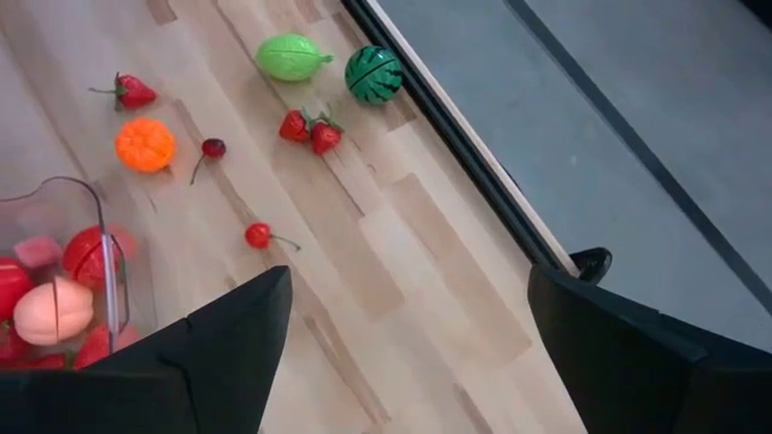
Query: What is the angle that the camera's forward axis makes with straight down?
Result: Approx. 18 degrees.
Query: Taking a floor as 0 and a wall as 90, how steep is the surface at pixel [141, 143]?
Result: Approx. 7 degrees.
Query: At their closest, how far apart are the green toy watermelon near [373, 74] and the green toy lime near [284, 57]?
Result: Approx. 2 cm.
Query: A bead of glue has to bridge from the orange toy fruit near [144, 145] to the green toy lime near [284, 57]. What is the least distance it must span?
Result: Approx. 12 cm.
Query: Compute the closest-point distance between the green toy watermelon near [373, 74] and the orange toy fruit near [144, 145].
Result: Approx. 18 cm.
